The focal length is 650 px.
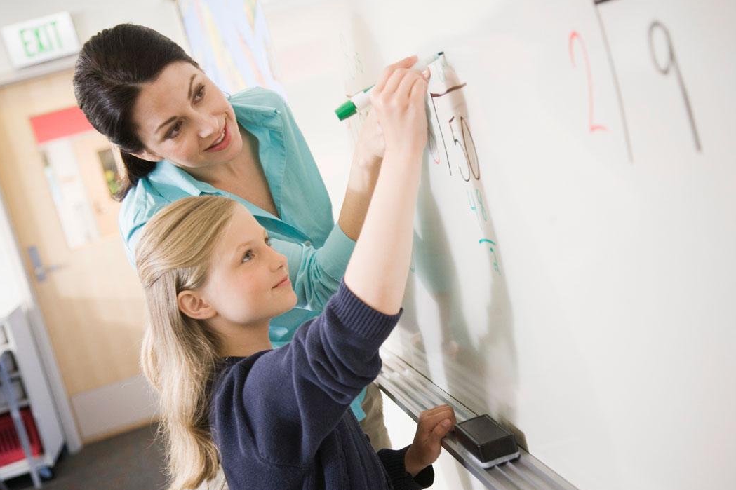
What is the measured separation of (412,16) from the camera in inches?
27.4

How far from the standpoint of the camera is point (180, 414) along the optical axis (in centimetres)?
81

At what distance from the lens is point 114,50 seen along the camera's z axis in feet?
2.99

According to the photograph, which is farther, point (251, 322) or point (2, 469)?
point (2, 469)

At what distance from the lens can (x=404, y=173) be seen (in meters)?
0.66

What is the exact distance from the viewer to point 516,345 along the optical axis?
0.69 meters

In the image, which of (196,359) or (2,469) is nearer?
(196,359)

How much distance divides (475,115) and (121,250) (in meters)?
3.63

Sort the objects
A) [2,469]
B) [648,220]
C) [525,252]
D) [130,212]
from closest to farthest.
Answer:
[648,220] → [525,252] → [130,212] → [2,469]

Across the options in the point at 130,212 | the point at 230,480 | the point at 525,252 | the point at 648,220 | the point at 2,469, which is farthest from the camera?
the point at 2,469

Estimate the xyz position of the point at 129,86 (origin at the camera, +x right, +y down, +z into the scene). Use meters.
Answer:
(-0.33, -0.22, 0.90)

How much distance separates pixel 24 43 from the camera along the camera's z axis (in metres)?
3.58

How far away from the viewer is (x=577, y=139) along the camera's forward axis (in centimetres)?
49

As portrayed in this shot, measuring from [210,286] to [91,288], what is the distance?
3.41m

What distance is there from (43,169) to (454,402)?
361 centimetres

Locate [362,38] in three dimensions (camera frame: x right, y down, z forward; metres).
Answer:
(-0.01, -0.28, 0.87)

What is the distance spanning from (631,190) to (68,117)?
3.96 m

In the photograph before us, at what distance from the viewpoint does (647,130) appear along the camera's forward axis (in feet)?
1.39

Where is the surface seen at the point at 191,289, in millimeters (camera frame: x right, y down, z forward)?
(-230, 58, 836)

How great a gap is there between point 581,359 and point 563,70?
25cm

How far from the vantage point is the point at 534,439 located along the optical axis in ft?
2.29

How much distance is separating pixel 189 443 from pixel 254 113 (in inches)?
21.5

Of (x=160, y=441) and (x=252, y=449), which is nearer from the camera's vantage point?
(x=252, y=449)
